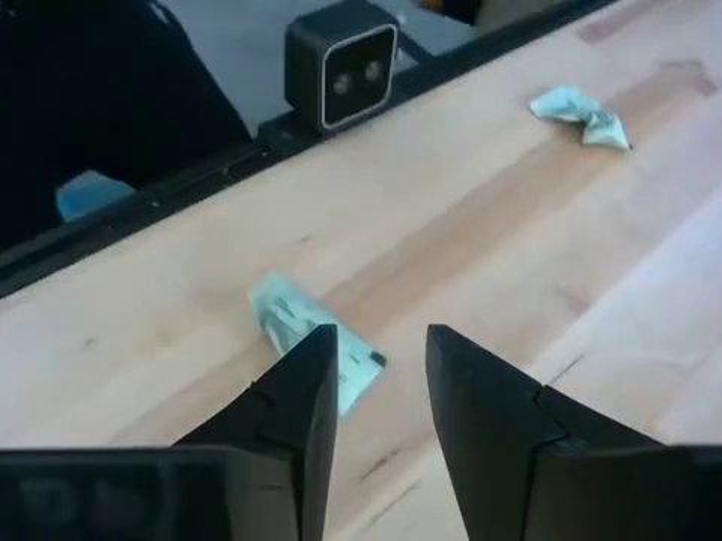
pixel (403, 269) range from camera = 8 inches
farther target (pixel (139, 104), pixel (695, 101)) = pixel (695, 101)
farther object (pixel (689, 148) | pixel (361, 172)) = pixel (689, 148)
